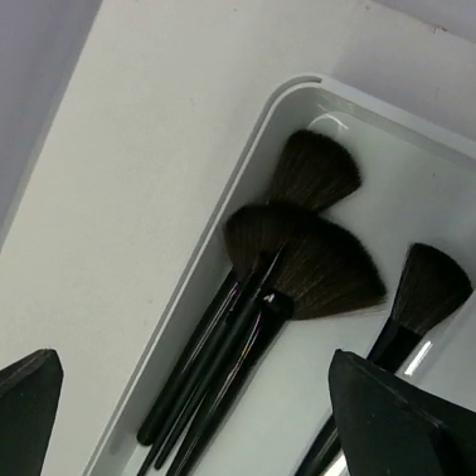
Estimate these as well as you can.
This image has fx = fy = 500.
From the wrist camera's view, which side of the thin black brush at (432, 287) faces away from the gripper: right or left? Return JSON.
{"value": "right"}
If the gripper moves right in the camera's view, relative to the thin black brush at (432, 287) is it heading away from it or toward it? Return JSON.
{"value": "toward it"}
